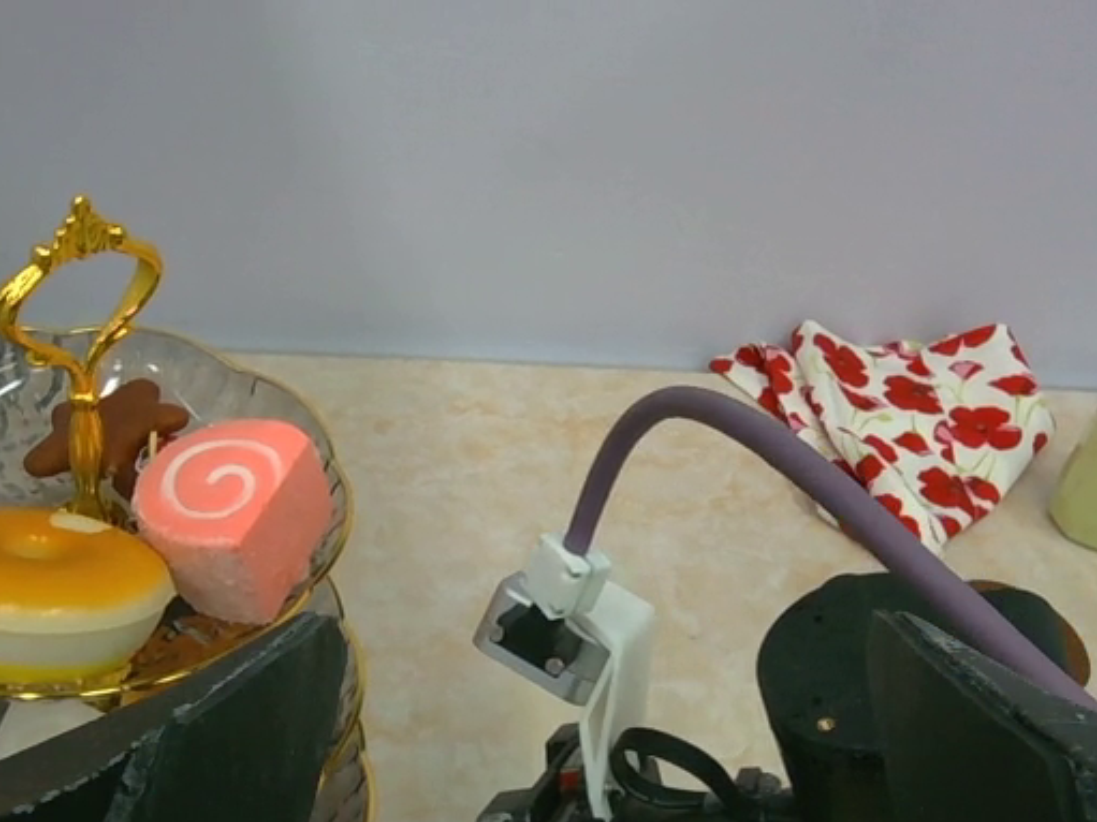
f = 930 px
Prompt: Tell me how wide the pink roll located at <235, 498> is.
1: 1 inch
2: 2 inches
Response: 2: 2 inches

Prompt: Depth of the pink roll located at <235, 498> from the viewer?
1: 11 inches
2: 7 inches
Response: 1: 11 inches

